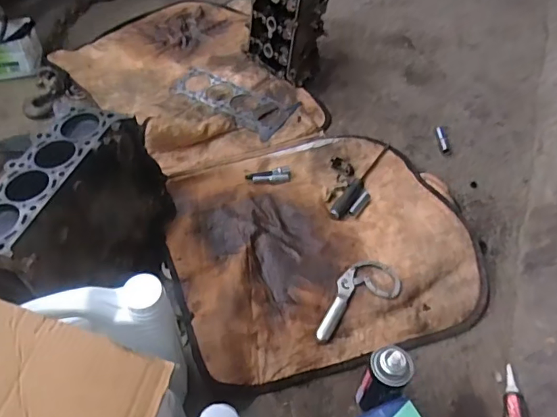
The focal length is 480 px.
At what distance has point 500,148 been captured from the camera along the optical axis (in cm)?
120.6

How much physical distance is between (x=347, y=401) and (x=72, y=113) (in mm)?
687

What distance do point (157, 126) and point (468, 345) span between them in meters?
0.759

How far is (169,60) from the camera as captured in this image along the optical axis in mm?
1331

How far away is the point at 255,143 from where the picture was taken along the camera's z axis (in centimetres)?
114.1

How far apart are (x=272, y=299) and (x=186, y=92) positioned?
0.628 meters

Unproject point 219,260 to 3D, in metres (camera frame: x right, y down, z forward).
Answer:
(-0.114, 0.100, 0.919)

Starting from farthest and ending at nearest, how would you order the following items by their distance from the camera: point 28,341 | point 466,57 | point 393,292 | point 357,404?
1. point 466,57
2. point 393,292
3. point 357,404
4. point 28,341

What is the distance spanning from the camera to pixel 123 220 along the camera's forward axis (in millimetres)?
861

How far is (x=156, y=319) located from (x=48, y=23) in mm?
1229

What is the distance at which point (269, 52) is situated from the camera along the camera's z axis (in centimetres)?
129.1

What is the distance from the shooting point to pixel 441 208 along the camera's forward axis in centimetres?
100.8

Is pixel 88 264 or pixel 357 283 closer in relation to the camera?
pixel 88 264

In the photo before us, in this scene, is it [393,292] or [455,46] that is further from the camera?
[455,46]

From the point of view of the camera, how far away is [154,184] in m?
0.922

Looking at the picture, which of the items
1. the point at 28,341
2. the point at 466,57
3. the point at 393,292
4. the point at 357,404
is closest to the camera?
the point at 28,341

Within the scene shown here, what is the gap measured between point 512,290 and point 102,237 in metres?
0.750

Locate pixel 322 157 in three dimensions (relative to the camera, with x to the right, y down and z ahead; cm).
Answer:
(9.7, -11.5, 110.1)

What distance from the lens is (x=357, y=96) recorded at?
4.210ft

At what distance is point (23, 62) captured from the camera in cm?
124.5

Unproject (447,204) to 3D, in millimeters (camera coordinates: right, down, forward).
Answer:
(345, -9, 1021)

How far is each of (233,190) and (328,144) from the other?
0.882 feet
